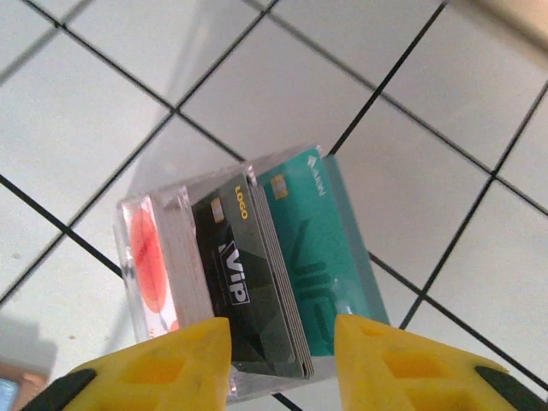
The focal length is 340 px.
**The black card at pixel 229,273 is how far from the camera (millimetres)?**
163

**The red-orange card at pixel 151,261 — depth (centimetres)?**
16.0

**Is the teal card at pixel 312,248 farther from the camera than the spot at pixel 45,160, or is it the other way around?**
spot at pixel 45,160

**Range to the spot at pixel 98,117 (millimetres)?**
217

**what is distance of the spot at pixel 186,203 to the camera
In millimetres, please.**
160

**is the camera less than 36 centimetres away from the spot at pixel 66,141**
yes

